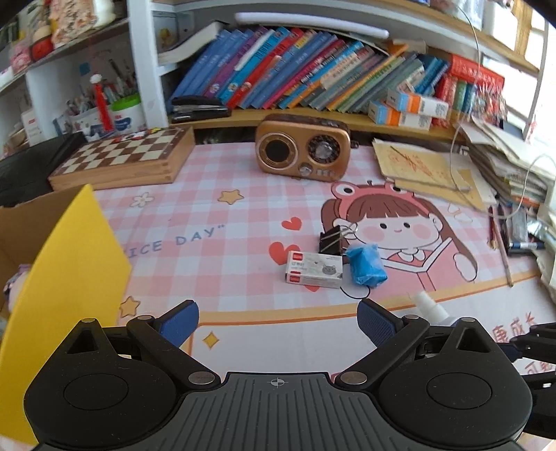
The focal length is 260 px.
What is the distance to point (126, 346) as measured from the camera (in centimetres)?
8.1

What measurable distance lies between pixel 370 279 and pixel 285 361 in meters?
0.111

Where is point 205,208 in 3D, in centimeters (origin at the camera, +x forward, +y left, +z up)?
(33.7, 9.8, 4.2)

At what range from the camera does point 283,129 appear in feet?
1.107

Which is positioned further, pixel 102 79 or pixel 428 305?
pixel 102 79

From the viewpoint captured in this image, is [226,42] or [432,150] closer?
[226,42]

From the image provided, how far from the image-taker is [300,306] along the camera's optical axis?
0.237 meters

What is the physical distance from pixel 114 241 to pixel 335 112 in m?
0.508

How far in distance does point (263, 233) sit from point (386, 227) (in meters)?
0.157

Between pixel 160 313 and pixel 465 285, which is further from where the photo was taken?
pixel 465 285

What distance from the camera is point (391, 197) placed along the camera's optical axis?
14.27 inches

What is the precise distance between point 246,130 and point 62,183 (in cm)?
39.3

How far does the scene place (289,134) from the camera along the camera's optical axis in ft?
1.118

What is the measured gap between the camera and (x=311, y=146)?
34.4 centimetres

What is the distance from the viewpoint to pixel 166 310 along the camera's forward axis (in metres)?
0.229

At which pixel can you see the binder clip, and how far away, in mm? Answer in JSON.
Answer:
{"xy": [331, 239], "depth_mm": 284}

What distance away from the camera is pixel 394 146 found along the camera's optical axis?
1.532 ft

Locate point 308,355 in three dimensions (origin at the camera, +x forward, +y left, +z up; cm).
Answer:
(20.3, -2.5, -9.8)
